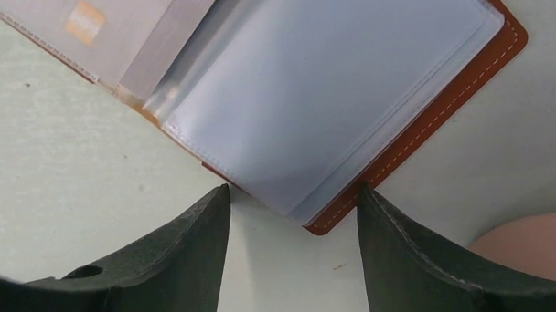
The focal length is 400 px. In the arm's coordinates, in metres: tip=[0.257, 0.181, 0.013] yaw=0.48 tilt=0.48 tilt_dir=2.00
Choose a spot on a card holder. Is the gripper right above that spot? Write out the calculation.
Card holder: pixel (359, 32)
Spot straight below the gripper: (292, 193)
Error right in the picture ≈ 0.020 m
Error up in the picture ≈ 0.060 m
Picture right, in the arm's axes = (cos(yaw), sin(yaw)) = (cos(0.48), sin(0.48)) = (0.887, 0.462)
Picture up, in the arm's axes = (-sin(yaw), cos(yaw)) = (-0.462, 0.887)
Move = error right × picture right + error up × picture up = 0.020 × (0.887, 0.462) + 0.060 × (-0.462, 0.887) = (-0.010, 0.062) m
Target = tip + move = (0.257, 0.181) + (-0.010, 0.062) = (0.247, 0.243) m
Length of the move = √((-0.010)² + 0.062²) = 0.063 m
Lined up (within 0.02 m)? 0.063 ≥ 0.02, so no
